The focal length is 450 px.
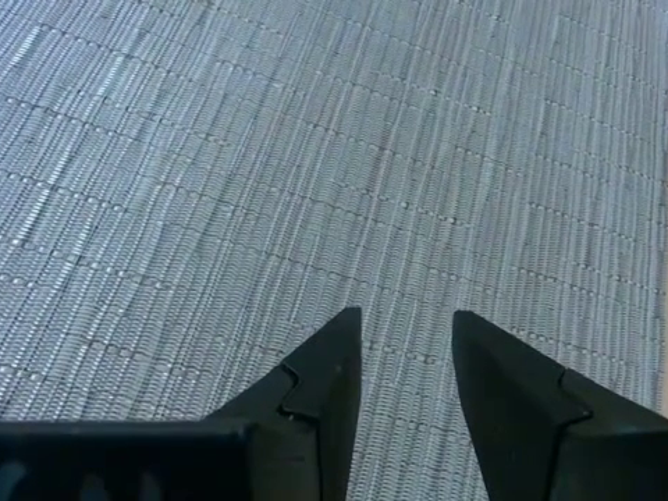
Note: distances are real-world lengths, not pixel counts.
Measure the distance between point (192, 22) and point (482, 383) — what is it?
8.25 inches

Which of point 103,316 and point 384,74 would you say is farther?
point 384,74

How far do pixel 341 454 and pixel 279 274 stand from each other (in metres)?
0.121

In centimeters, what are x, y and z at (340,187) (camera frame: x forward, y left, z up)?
(20.7, -0.3, 2.9)

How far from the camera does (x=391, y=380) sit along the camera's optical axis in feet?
0.606

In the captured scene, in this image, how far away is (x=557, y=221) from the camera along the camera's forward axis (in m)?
0.213

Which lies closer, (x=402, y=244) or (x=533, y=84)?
(x=402, y=244)

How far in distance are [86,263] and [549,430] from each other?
17.5cm

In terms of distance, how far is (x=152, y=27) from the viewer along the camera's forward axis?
214 mm

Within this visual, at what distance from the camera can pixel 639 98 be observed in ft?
0.749

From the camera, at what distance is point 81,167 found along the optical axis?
7.51 inches

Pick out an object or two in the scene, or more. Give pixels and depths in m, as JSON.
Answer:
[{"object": "mat", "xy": [274, 166], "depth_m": 0.203}]

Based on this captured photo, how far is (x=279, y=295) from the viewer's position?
0.190 m

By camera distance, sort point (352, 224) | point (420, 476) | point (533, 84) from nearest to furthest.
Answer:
point (420, 476), point (352, 224), point (533, 84)

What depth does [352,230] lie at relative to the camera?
0.662 feet

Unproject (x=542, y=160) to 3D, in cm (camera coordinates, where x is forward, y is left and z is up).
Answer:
(22.2, -10.7, 4.6)

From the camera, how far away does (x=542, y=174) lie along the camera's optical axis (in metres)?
0.220
